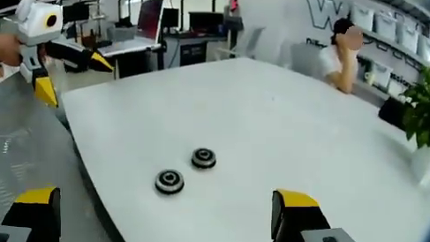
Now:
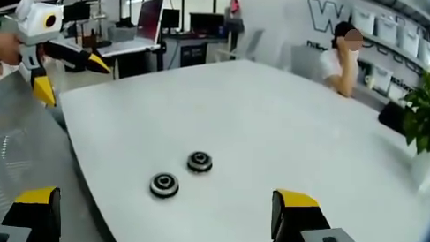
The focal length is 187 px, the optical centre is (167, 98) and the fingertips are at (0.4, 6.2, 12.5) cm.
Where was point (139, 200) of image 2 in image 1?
[144, 196]
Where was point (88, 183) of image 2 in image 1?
[93, 181]
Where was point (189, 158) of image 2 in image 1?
[193, 155]
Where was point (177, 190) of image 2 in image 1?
[182, 186]
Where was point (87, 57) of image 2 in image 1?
[90, 56]
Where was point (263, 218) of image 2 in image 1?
[264, 217]
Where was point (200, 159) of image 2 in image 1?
[204, 155]
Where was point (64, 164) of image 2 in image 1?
[68, 163]
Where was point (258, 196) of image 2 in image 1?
[261, 192]
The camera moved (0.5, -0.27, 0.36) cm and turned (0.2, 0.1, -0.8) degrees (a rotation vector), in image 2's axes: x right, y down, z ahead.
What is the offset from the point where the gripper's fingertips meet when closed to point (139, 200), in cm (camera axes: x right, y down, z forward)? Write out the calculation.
In image 1: (144, 196)
Lens distortion: too large to triangulate
Depth ≈ 24.3 cm
Right of the camera ≈ -4.1 cm
Down from the camera ≈ 14.9 cm
Offset = (right, down, depth) - fingertips = (-4.1, 14.9, 24.3) - (0.4, 6.2, 12.5) = (-4.5, 8.7, 11.8) cm
Between the fingers? no
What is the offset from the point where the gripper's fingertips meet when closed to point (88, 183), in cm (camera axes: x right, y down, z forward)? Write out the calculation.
In image 1: (93, 181)
Lens distortion: too large to triangulate
Depth ≈ 26.3 cm
Right of the camera ≈ -12.8 cm
Down from the camera ≈ 13.8 cm
Offset = (right, down, depth) - fingertips = (-12.8, 13.8, 26.3) - (0.4, 6.2, 12.5) = (-13.2, 7.6, 13.8) cm
Between the fingers? no
